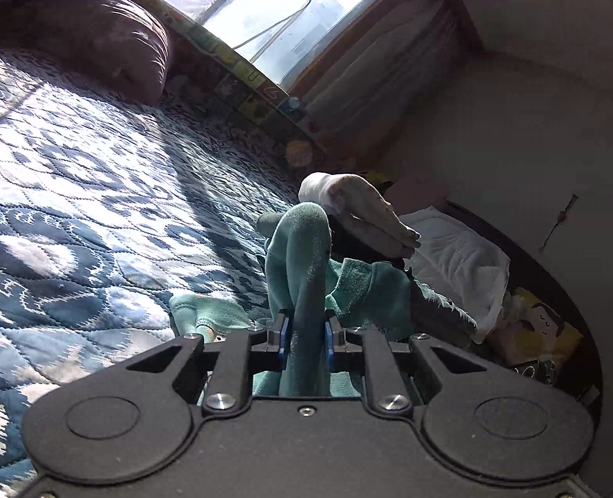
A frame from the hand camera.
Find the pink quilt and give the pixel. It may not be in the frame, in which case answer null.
null

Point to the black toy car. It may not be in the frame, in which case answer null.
null

